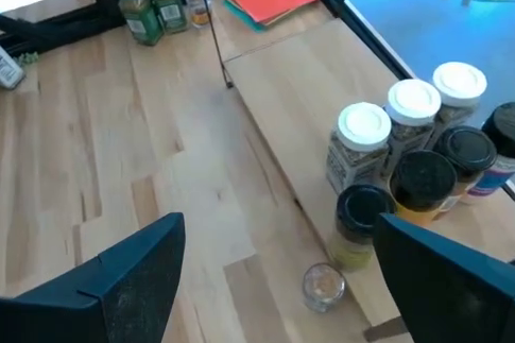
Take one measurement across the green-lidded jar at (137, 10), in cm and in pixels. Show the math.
Real span ≈ 4.8 cm
Endpoints: (124, 15), (151, 6)
Apparent span = sqrt((151 - 124)^2 + (15 - 6)^2) = 28 px
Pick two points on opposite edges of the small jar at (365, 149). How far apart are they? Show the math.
Real span ≈ 5.1 cm
Endpoints: (330, 144), (386, 152)
Apparent span = sqrt((386 - 330)^2 + (152 - 144)^2) = 57 px
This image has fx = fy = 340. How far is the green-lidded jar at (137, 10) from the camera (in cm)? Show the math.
Depth = focal length * real span / apparent span = 340 * 4.8 / 28 = 58.3 cm
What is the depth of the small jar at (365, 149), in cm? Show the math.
Depth = focal length * real span / apparent span = 340 * 5.1 / 57 = 30.4 cm
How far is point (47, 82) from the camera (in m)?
0.611
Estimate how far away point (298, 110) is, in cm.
44.8
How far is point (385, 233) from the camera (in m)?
0.098
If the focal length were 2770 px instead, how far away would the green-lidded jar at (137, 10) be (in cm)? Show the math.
Depth = focal length * real span / apparent span = 2770 * 4.8 / 28 = 474.9 cm
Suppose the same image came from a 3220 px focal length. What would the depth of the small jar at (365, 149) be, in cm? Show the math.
Depth = focal length * real span / apparent span = 3220 * 5.1 / 57 = 288.1 cm
